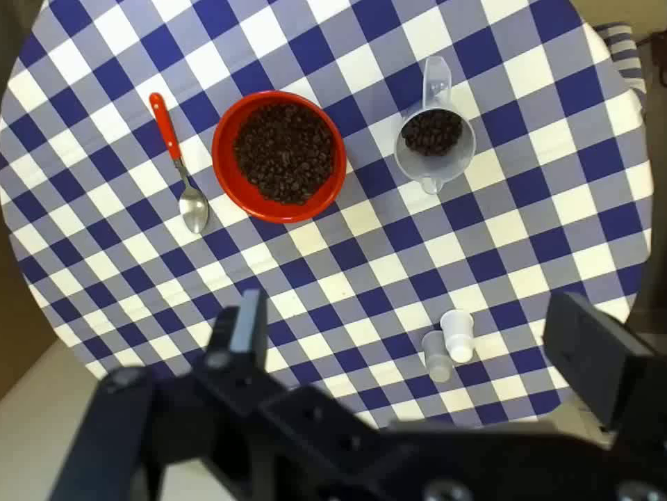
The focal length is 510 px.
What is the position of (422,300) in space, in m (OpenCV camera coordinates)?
(0.124, 0.070, 0.725)

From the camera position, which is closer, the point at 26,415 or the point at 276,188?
the point at 276,188

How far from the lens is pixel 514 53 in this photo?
557mm

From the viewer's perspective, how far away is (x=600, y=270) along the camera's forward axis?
2.188ft

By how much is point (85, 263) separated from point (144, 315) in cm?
12.4

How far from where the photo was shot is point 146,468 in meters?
0.09

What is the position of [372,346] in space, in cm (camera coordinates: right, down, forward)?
(5.9, 14.5, 77.9)

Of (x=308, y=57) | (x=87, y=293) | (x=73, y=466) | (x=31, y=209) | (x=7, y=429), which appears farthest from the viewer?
(x=7, y=429)

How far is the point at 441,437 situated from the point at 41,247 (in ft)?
2.73

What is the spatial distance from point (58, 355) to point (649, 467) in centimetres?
166.8

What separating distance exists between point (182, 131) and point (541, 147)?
0.44 metres

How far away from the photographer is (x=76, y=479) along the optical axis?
0.255 ft

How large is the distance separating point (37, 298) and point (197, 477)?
49.1 centimetres

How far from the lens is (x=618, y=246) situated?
2.126ft

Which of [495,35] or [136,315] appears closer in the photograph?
[495,35]

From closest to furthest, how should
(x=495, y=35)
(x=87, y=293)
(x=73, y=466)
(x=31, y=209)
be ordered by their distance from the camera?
(x=73, y=466) < (x=495, y=35) < (x=31, y=209) < (x=87, y=293)

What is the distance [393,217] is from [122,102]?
38.0cm

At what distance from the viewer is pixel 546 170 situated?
61.3cm

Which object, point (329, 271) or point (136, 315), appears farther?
point (136, 315)

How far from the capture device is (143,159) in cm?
67.8

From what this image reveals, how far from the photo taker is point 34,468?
1133 millimetres

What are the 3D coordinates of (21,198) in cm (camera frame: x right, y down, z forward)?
(-46.4, -7.7, 73.6)

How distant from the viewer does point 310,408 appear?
92mm
